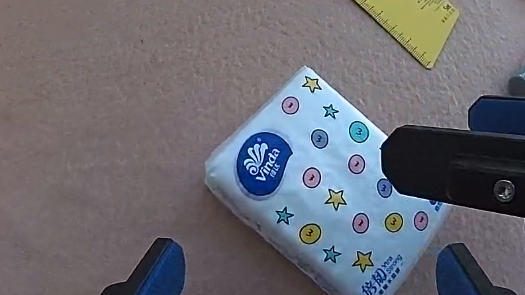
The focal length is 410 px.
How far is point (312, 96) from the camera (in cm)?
14.0
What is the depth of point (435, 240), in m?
0.166
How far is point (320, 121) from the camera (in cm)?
13.8
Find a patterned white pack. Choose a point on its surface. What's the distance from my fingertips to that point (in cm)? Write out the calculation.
Where the fingertips would meet: at (310, 239), depth ≈ 13.1 cm
Patterned white pack: at (299, 171), depth ≈ 13.0 cm
Forward = object depth - fingertip depth = 13.0 - 13.1 = -0.1 cm
Right of the fingertips ≈ -0.3 cm
Down from the fingertips ≈ -2.3 cm
Total distance = √(forward² + right² + down²) = √((-0.1)² + (-0.3)² + (-2.3)²) = 2.3 cm
